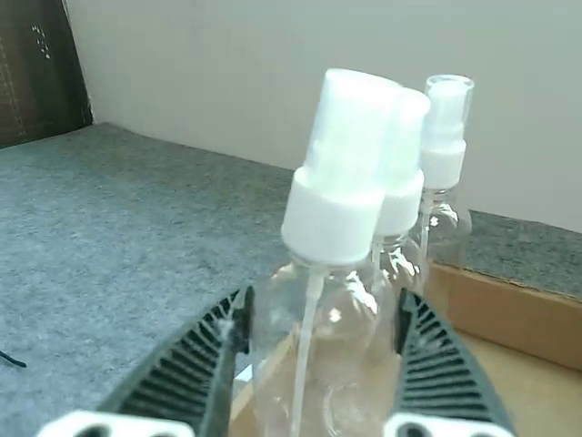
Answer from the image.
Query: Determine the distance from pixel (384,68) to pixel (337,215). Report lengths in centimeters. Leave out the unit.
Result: 31.4
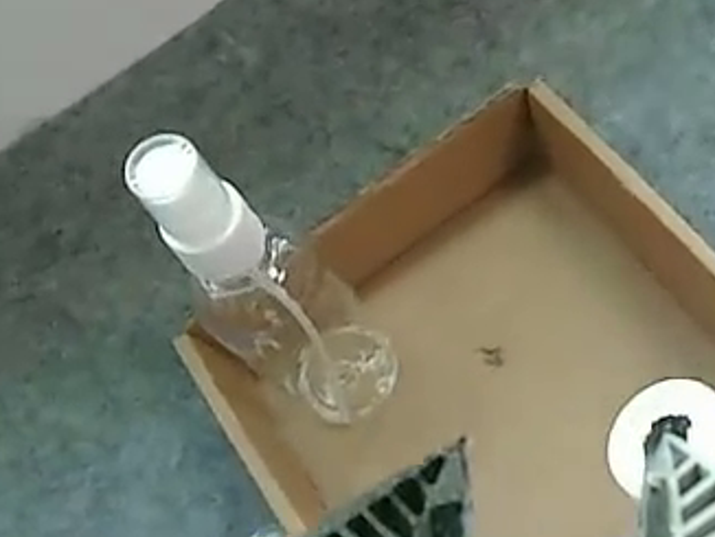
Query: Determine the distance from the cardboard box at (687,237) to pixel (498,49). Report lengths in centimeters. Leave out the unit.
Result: 13.7
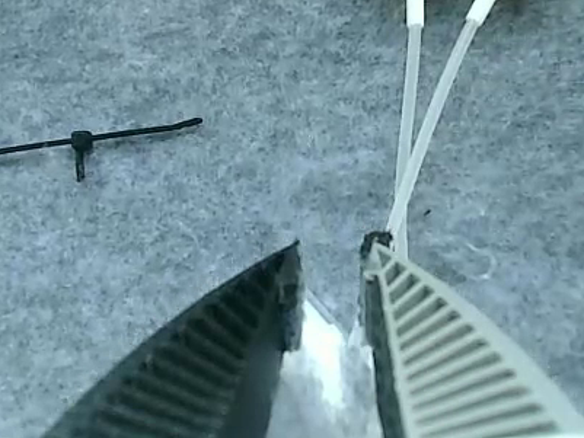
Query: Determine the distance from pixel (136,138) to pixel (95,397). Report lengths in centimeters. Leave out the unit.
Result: 10.0
